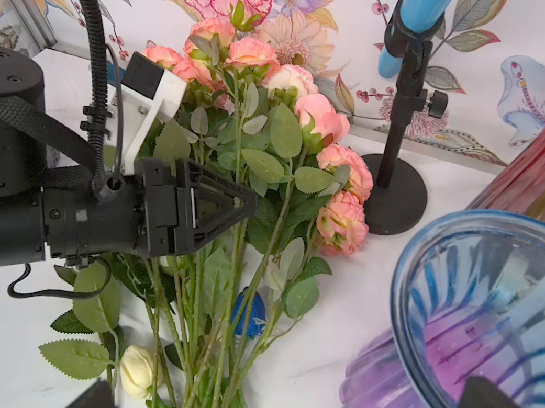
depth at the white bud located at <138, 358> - 31.6 centimeters
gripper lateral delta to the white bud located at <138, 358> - left: 13.5 centimeters
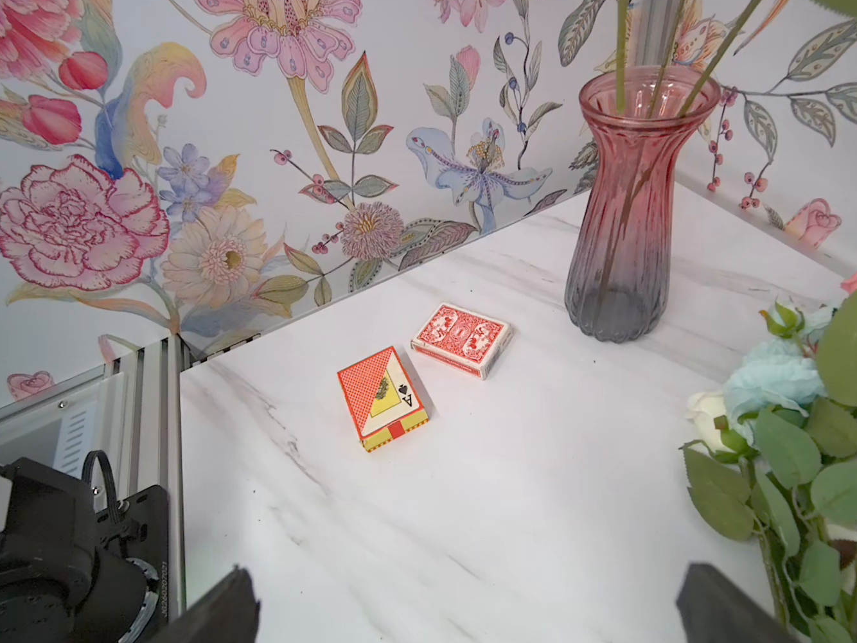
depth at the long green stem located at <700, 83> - 31.0 centimeters
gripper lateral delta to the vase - right: 13.6 centimeters
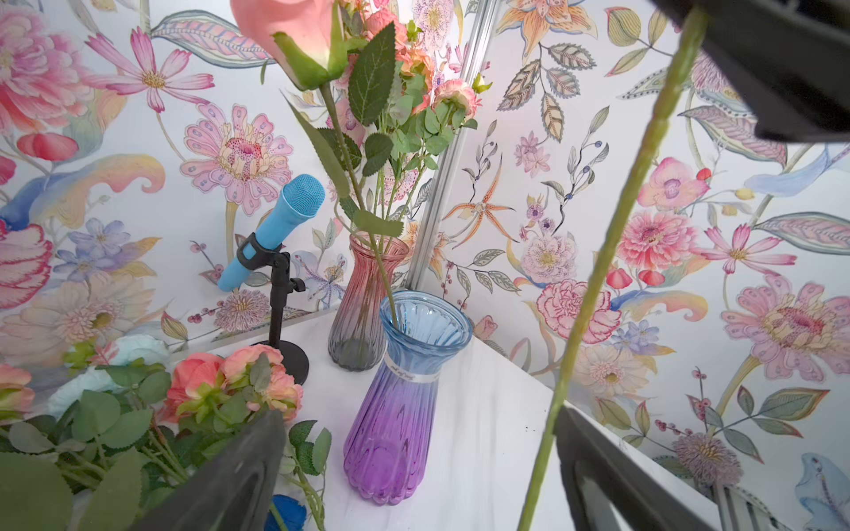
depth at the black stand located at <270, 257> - 40.8 centimeters
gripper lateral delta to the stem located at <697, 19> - right: 7.6 centimeters
